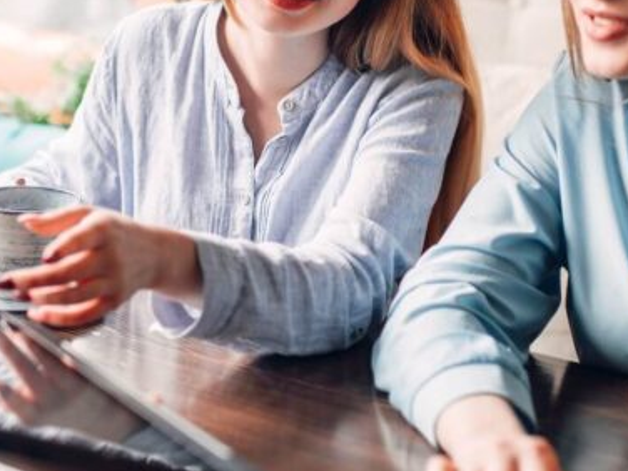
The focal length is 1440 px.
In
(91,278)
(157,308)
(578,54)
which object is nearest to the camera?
(91,278)

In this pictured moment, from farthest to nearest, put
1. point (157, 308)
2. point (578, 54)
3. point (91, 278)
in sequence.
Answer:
point (157, 308)
point (578, 54)
point (91, 278)

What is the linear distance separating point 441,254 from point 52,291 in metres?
0.40

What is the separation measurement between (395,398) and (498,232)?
279 millimetres

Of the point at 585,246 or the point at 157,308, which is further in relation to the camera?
the point at 157,308

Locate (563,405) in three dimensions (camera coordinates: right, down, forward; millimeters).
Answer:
(197, 133, 1170)

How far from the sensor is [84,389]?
3.09 ft

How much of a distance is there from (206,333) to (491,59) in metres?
1.57

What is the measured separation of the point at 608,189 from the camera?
1350mm

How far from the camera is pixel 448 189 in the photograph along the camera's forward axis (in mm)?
1651

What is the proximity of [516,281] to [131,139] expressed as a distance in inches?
24.6

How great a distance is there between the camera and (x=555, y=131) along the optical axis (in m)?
1.40

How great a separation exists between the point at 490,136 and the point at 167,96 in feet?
2.94

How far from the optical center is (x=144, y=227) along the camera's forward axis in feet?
3.82

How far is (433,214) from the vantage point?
1.67 meters

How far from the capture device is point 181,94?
5.73 ft

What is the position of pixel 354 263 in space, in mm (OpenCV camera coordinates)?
(38, 25, 1367)

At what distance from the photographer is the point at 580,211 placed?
137 centimetres

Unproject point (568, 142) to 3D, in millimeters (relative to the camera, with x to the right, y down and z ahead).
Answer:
(242, -89, 1384)

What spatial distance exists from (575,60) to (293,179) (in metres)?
0.41

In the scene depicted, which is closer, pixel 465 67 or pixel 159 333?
pixel 159 333

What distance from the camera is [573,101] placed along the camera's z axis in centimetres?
140
